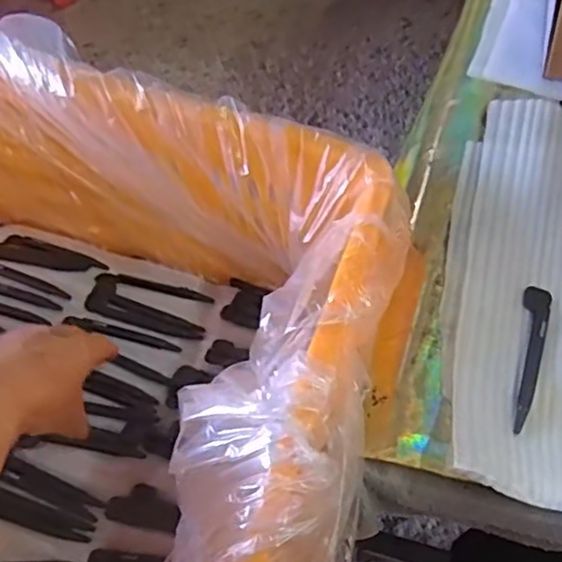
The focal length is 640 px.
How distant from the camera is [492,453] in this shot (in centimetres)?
31.0

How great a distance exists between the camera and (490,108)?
446 mm

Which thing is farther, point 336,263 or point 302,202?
point 302,202

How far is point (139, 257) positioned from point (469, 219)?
306 mm

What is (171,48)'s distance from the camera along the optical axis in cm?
126.5

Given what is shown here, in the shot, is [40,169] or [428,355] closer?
[428,355]

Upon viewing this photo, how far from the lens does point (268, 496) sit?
0.293 metres

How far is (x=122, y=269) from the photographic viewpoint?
58.0 cm

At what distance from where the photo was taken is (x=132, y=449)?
48.7 centimetres

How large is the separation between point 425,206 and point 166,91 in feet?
0.568

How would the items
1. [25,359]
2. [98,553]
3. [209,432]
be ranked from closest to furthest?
[209,432] < [25,359] < [98,553]

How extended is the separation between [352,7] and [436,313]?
3.458ft

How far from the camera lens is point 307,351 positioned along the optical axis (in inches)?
13.25

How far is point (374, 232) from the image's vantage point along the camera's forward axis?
0.366m

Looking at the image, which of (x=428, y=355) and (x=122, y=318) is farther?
(x=122, y=318)

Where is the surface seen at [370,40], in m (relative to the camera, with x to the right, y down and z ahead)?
(0.173, -0.432, 1.253)

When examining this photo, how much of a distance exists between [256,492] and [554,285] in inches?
8.71

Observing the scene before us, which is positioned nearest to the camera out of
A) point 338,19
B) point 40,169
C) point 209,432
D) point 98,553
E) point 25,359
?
point 209,432

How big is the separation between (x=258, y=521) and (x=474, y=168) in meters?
0.270

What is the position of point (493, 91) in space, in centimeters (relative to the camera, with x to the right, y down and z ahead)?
(15.3, -13.3, 46.5)

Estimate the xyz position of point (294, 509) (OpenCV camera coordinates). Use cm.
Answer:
(0.6, 10.8, 29.0)

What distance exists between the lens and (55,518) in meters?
0.467

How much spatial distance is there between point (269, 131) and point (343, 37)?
0.934 m
